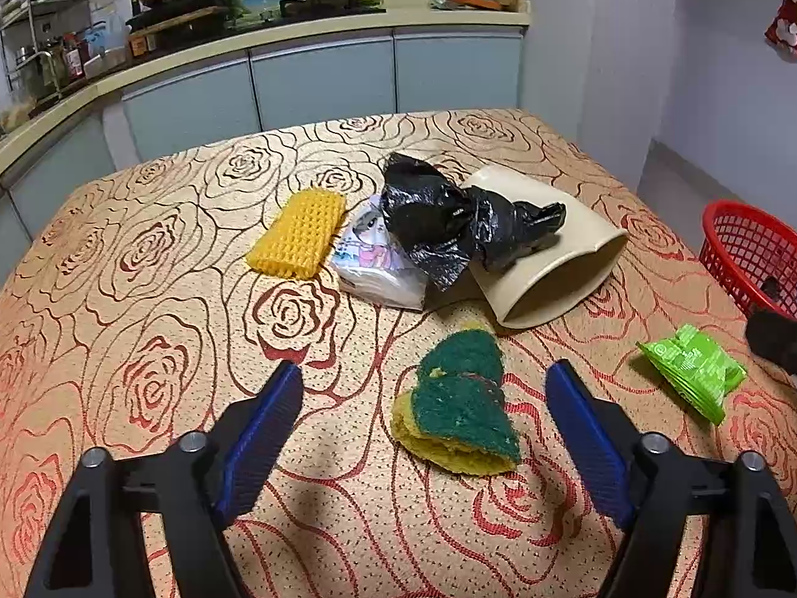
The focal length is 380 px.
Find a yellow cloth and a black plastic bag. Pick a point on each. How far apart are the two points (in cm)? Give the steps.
Yellow cloth: at (293, 250), depth ~ 22.3 cm
Black plastic bag: at (444, 224), depth ~ 17.2 cm
Difference in the image plane ~ 8.9 cm
Depth difference = 22.3 - 17.2 = 5.1 cm
Straight-line distance = sqrt(difference in the image plane**2 + depth difference**2) = sqrt(8.9**2 + 5.1**2) = 10.3 cm
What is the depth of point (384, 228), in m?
0.205
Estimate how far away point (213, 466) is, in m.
0.065
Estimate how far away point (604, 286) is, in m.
0.215
